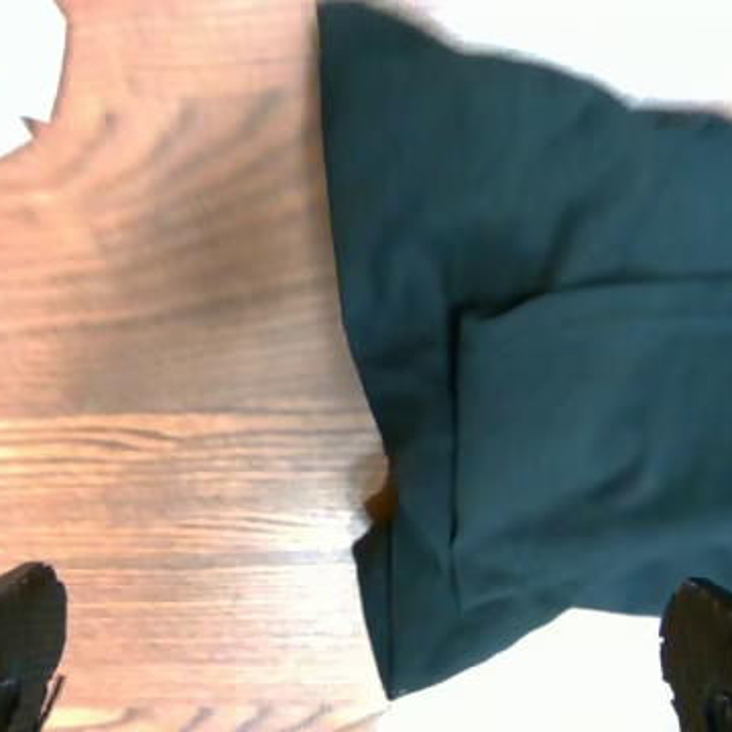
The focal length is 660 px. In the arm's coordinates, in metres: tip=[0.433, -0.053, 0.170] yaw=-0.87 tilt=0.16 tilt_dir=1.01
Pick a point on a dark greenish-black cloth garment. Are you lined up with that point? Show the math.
Dark greenish-black cloth garment: at (680, 303)
Where the gripper would land: (388, 321)
Gap right in the picture ≈ 0.111 m
Gap up in the picture ≈ 0.009 m
Picture right, in the arm's axes = (cos(yaw), sin(yaw)) = (cos(-0.87), sin(-0.87)) = (0.645, -0.764)
Picture up, in the arm's axes = (-sin(yaw), cos(yaw)) = (0.764, 0.645)
Move = gap right × picture right + gap up × picture up = 0.111 × (0.645, -0.764) + 0.009 × (0.764, 0.645) = (0.078, -0.079) m
Target = tip + move = (0.433, -0.053) + (0.078, -0.079) = (0.511, -0.132) m
Length of the move = √(0.078² + (-0.079)²) = 0.111 m
Lined up (within 0.02 m)? 0.111 ≥ 0.02, so no
